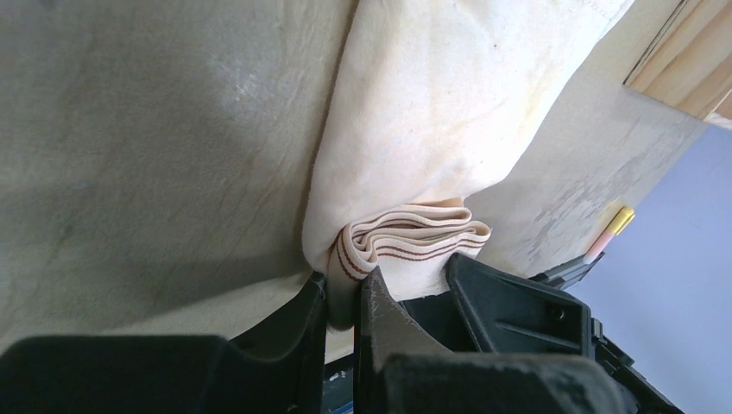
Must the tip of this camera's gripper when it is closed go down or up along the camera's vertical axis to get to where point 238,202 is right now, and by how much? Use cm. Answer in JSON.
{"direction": "up", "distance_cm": 2.7}

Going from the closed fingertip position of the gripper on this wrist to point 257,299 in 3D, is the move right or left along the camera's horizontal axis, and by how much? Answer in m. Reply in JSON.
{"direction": "left", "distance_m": 0.037}

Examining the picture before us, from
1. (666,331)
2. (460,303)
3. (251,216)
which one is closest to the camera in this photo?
(251,216)

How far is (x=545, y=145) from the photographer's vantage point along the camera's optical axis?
0.22 meters

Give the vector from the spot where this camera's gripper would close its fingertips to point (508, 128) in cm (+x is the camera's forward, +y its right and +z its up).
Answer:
(0.4, 6.4, 5.9)

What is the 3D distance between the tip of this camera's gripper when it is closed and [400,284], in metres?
0.02

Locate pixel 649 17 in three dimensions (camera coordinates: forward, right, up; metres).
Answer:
(0.201, 0.153, 0.106)

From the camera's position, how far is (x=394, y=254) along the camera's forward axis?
0.474 ft

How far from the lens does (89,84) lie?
0.229 feet

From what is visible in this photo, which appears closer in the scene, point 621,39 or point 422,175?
point 422,175

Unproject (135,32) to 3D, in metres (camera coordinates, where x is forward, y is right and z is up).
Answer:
(0.069, -0.044, 0.034)

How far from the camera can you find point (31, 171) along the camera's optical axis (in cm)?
7.3

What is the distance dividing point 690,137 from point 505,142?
546mm

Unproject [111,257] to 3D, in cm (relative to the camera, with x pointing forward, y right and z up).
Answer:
(9.5, -6.7, -1.2)

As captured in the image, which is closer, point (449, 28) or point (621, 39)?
point (449, 28)

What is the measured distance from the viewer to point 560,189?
299 millimetres

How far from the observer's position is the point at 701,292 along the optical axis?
0.59 metres

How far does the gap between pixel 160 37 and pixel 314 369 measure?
8.0 cm

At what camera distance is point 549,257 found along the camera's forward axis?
45.0 centimetres

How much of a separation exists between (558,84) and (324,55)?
11.4 centimetres

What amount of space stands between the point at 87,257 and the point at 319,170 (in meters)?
0.07

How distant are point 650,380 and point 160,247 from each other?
83.2 centimetres

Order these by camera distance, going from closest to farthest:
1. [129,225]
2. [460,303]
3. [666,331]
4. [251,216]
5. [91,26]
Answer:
[91,26] < [129,225] < [251,216] < [460,303] < [666,331]

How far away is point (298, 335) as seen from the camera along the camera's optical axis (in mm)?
80

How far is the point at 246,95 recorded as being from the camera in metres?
0.09

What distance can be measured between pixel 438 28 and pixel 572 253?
521mm

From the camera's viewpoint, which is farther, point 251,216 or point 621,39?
point 621,39
